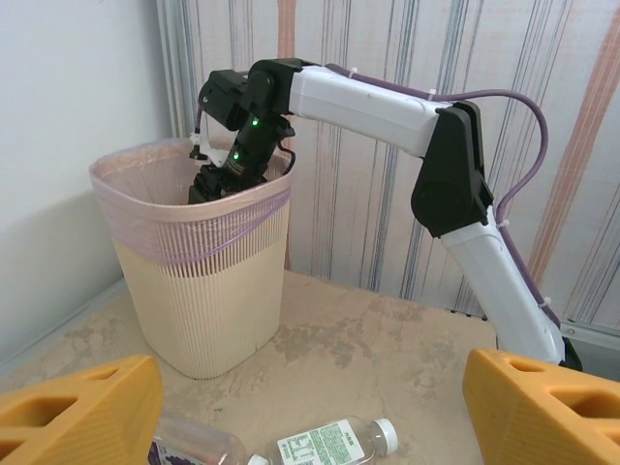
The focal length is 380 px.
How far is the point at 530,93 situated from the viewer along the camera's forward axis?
60.1 cm

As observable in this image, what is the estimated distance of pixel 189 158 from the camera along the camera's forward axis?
0.661m

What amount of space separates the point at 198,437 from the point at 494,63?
684 millimetres

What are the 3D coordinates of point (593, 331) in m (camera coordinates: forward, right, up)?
(0.696, 0.535, -0.189)

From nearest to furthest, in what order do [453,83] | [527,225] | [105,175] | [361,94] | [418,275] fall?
[361,94], [105,175], [453,83], [527,225], [418,275]

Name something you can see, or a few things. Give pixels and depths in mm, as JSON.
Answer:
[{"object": "green-and-white label", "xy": [334, 445], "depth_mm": 448}, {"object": "bin", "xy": [204, 281], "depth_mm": 484}]

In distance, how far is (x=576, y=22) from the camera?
544 mm

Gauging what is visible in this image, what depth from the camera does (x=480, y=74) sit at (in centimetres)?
61.6

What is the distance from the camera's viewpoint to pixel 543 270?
0.708 m

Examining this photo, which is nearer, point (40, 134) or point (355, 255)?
point (40, 134)

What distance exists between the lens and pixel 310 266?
91.4cm

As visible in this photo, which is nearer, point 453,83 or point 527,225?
point 453,83

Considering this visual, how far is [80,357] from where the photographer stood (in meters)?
0.604

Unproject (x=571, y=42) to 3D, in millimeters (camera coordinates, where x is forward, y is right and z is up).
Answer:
(555, 394, 279)

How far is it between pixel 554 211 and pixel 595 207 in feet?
0.192

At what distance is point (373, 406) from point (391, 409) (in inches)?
1.04

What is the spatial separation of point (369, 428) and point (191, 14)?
2.656 feet

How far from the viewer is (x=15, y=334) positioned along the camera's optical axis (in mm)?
678
